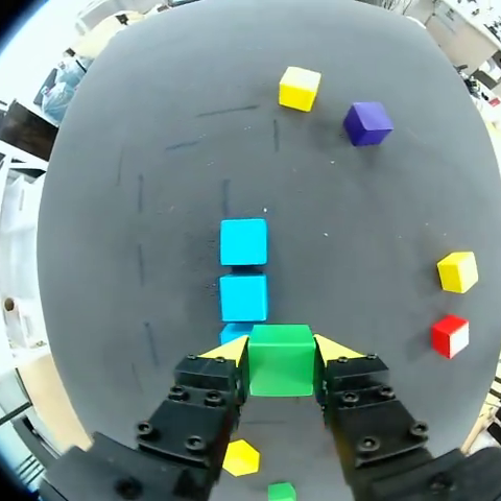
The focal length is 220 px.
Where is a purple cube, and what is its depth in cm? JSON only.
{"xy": [368, 124], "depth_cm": 14.7}
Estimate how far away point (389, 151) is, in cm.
17.9
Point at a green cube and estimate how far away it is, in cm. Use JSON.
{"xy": [281, 350], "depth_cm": 9.4}
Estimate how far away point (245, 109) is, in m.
0.175
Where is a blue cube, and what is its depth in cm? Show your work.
Position in the image: (243, 237)
Edges: (220, 242), (266, 242)
Span in the image = 266 - 220 = 46 px
Real span ≈ 3.1 cm
Depth = focal length × real span / span in the image = 220 × 3.1 / 46 = 14.8 cm
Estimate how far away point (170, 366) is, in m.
0.167
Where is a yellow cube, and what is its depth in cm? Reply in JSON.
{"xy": [299, 84], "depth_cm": 14.5}
